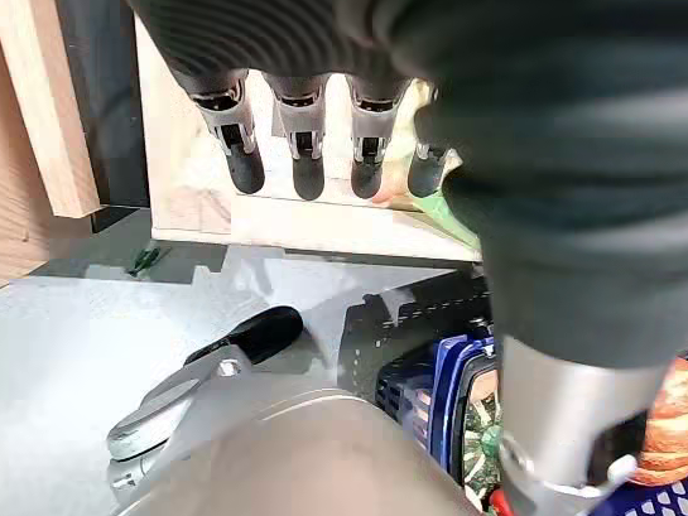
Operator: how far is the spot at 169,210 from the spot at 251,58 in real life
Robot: Around 160 mm.
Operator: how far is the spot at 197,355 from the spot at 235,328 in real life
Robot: Around 69 mm.
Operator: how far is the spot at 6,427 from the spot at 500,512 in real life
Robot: Around 696 mm.
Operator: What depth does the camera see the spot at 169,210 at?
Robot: That's 216 mm.
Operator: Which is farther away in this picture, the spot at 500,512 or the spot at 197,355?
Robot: The spot at 197,355 is farther.
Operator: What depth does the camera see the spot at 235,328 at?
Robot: The depth is 637 mm.
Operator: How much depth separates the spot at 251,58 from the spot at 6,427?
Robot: The spot at 6,427 is farther by 482 mm.
